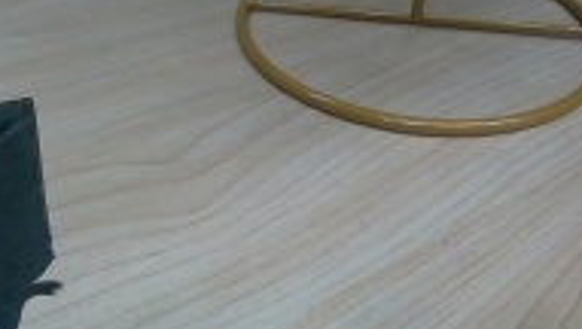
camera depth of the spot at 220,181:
21.4 cm.
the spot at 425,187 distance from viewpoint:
21.2 cm.
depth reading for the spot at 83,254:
19.0 cm.
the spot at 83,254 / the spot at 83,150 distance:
4.7 cm.
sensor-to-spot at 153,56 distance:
27.0 cm.
